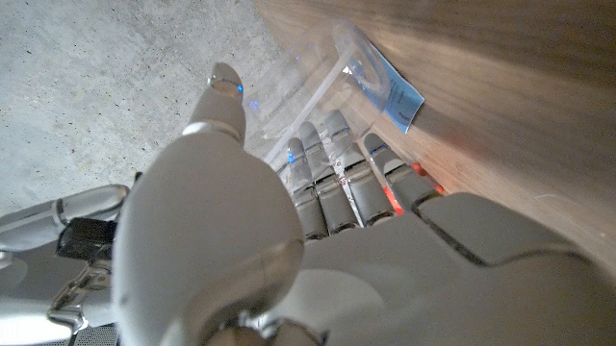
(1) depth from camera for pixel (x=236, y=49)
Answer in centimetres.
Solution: 68.7
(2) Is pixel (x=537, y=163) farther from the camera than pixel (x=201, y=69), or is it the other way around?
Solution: pixel (x=201, y=69)
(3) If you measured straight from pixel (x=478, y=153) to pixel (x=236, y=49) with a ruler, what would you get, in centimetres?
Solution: 74.1
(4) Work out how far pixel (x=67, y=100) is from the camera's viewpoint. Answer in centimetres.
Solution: 62.1
